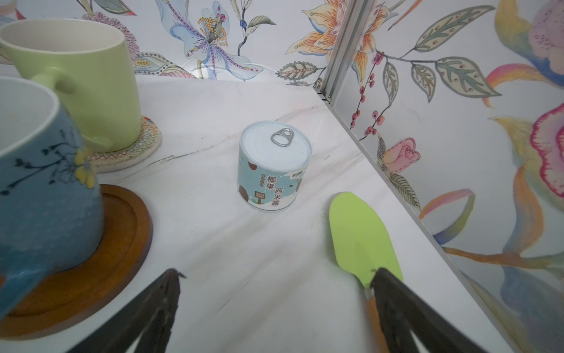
The TCP must translate sideways to align with the light green mug, by 0.154 metres left.
The gripper-frame vertical offset from the gripper line to the light green mug comes out to 0.091 metres up.
The approach-axis offset between the TCP and the light green mug is 0.109 metres.
